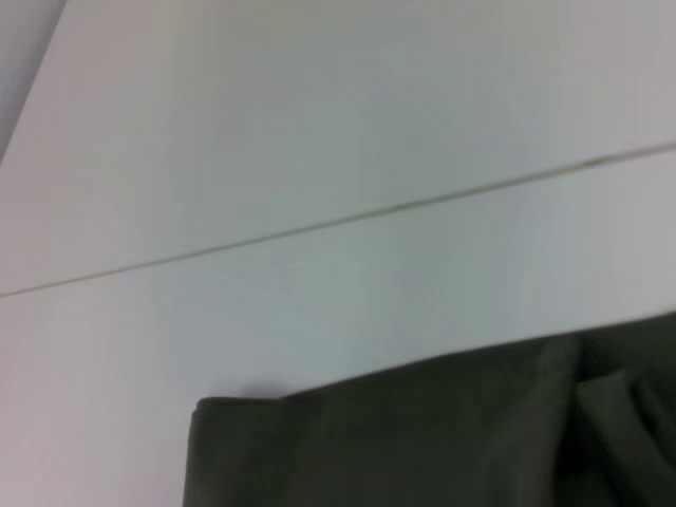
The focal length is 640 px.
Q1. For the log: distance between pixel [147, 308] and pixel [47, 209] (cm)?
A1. 25.7 centimetres.

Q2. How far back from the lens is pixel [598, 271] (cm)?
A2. 29.5 centimetres.

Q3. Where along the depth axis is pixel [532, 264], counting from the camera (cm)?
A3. 31.6 centimetres.

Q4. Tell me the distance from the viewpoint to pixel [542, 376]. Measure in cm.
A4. 28.8 centimetres.

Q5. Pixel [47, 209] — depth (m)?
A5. 0.674 metres.

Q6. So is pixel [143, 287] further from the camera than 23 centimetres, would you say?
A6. Yes.

